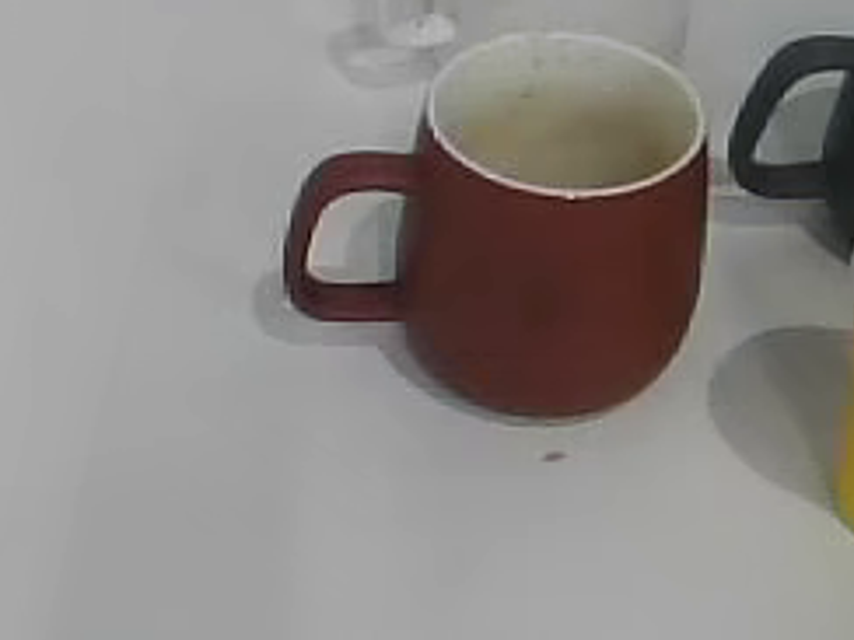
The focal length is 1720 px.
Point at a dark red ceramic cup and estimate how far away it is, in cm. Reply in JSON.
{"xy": [593, 302], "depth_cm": 45.8}
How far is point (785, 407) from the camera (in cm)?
51.0
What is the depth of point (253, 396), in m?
0.506
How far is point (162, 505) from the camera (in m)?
0.474
